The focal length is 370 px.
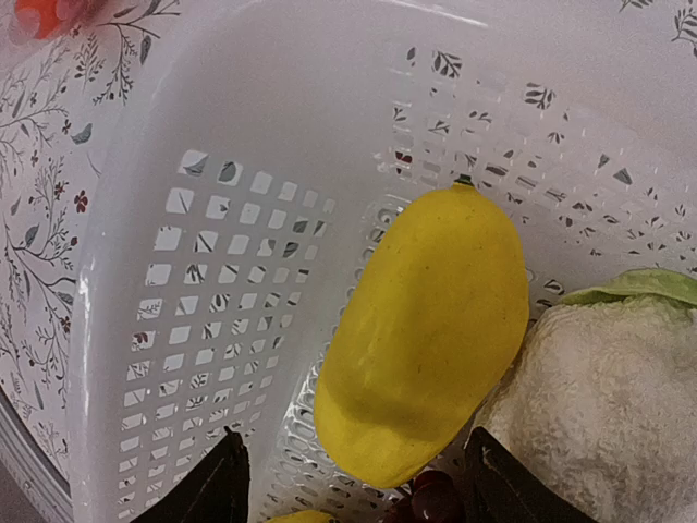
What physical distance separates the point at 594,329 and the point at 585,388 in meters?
0.020

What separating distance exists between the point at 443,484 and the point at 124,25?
1.113ft

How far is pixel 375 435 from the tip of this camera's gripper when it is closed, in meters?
0.020

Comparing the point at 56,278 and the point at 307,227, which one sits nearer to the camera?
the point at 307,227

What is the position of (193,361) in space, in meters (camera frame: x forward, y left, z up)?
(0.115, 0.053, -0.034)

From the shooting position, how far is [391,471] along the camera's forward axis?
4.47 inches

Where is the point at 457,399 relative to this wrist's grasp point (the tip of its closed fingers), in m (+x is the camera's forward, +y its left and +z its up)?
(0.012, -0.032, 0.009)

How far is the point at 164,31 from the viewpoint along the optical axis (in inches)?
7.49

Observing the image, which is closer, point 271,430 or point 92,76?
point 271,430

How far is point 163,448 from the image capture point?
4.49 inches

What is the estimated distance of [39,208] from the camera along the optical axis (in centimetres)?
22.8

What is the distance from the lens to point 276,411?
17.3 centimetres

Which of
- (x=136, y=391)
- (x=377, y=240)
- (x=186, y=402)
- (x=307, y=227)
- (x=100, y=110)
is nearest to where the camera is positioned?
(x=136, y=391)

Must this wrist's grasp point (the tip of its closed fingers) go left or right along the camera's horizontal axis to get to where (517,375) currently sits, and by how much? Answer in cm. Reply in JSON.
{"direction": "right", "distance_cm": 5.4}

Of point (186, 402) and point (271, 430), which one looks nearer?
point (186, 402)

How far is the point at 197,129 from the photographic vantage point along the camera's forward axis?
0.079 m

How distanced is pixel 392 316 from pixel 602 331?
67 millimetres

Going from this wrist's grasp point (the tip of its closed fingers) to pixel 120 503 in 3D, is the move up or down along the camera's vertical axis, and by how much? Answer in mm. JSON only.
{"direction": "down", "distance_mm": 40}

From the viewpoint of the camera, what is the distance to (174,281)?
3.76 inches

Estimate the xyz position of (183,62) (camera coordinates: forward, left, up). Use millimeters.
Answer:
(69, 37, 44)

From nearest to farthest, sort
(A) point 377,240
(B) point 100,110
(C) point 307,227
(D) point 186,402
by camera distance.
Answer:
(D) point 186,402, (C) point 307,227, (A) point 377,240, (B) point 100,110

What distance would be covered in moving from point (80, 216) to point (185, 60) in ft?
0.698

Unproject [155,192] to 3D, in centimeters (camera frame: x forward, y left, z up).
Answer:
(7.8, 4.6, 1.6)

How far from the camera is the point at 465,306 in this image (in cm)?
10.2

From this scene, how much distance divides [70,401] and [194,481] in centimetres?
5.4

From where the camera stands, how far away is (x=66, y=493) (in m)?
0.256

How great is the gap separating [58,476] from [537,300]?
0.452 meters
